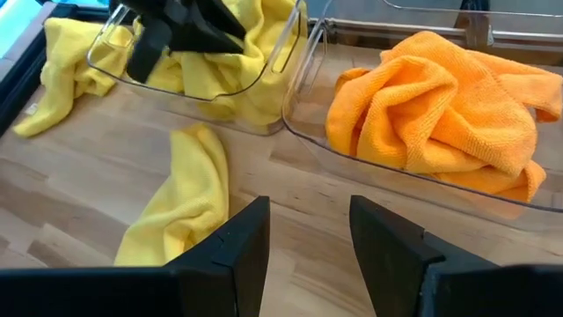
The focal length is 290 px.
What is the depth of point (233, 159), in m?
0.36
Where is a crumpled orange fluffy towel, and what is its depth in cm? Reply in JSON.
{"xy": [440, 100], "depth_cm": 22.1}
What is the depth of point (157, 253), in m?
0.32
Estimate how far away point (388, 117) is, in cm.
23.5
